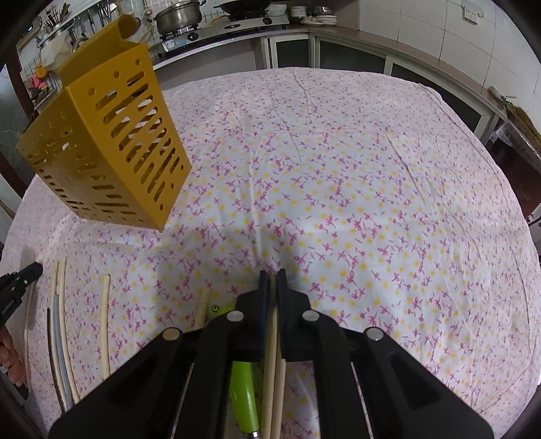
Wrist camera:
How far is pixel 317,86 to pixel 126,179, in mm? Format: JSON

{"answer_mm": 283}

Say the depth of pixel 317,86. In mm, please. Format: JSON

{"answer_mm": 258}

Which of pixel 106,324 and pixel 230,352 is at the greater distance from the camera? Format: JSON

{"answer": "pixel 106,324"}

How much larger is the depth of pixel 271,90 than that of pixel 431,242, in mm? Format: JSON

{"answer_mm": 137}

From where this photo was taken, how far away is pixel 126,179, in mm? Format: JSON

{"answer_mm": 107}

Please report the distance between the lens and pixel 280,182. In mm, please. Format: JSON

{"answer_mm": 161}

